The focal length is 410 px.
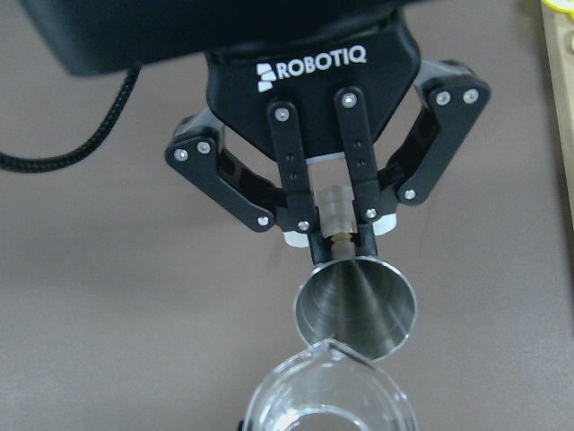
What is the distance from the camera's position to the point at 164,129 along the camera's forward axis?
0.379 m

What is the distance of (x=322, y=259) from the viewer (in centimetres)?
19.4

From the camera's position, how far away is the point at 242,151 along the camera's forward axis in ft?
1.217

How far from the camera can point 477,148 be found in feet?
1.160

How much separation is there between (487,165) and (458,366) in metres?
0.168

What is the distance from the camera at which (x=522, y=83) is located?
0.357 m

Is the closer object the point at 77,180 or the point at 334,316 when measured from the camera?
the point at 334,316

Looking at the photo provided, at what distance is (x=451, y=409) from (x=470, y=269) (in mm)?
113

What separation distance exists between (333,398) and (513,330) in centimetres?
26.6

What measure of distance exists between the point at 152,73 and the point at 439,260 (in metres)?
0.307

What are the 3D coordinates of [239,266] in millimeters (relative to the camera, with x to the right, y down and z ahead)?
(-42, 45, 359)

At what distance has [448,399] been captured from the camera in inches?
13.08

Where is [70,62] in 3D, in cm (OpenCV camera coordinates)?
(-4.3, -3.0, 8.2)

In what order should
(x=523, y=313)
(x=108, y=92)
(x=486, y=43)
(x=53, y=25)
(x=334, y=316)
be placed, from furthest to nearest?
(x=108, y=92)
(x=486, y=43)
(x=523, y=313)
(x=334, y=316)
(x=53, y=25)

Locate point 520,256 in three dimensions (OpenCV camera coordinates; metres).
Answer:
(0.191, 0.035, 0.340)

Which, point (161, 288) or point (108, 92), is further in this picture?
point (108, 92)

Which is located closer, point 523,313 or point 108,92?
point 523,313

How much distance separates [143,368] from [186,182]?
0.540 ft

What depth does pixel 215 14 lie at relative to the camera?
0.084 meters

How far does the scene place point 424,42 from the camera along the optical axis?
1.209 feet

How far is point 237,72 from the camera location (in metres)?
0.143

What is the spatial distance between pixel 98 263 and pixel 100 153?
100 millimetres

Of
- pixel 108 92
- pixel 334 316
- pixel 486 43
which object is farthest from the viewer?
pixel 108 92
